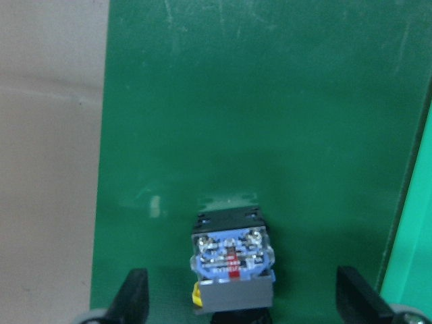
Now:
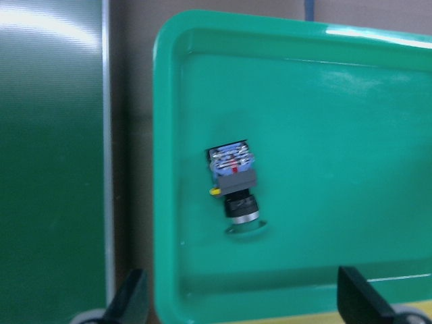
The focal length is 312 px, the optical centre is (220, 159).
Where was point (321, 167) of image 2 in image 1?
out of view
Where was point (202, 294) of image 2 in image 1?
out of view
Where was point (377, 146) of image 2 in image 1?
out of view
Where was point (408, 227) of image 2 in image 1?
out of view
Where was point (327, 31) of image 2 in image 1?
out of view
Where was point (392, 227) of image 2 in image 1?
out of view
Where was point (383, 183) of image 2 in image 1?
out of view
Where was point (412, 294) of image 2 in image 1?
out of view
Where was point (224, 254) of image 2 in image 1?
out of view
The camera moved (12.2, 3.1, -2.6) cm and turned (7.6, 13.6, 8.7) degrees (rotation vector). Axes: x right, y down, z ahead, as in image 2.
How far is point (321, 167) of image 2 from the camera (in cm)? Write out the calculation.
In image 1: out of view, so can't triangulate
Depth ≈ 29.8 cm
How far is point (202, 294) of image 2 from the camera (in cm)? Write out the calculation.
In image 1: out of view, so can't triangulate
Depth ≈ 27.9 cm
